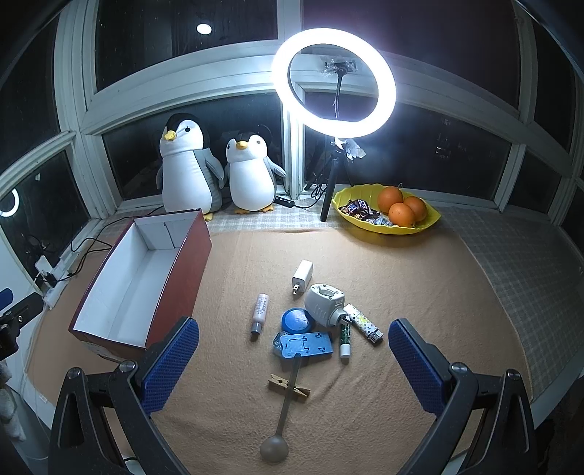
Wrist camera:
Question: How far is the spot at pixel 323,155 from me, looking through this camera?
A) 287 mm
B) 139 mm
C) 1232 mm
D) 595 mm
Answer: D) 595 mm

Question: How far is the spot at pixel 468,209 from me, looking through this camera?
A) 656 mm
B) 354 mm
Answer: A) 656 mm

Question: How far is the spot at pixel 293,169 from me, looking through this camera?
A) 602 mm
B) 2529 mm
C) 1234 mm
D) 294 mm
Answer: A) 602 mm

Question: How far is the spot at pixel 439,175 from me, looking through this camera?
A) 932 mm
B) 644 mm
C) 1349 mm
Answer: B) 644 mm

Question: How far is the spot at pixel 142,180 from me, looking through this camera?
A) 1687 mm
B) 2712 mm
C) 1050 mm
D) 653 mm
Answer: D) 653 mm

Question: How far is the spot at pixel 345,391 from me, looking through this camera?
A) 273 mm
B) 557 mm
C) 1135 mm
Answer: A) 273 mm

